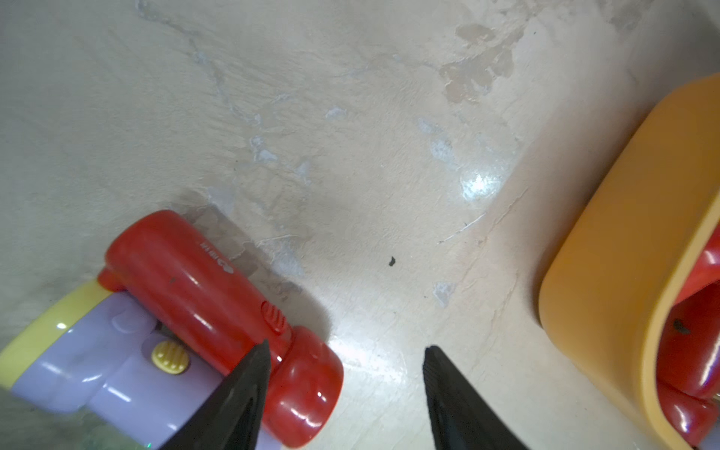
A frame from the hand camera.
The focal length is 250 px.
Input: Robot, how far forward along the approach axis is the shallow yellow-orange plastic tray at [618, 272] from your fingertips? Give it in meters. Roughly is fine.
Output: about 0.05 m
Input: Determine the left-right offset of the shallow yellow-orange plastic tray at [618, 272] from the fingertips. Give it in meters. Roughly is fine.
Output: 0.15 m to the right
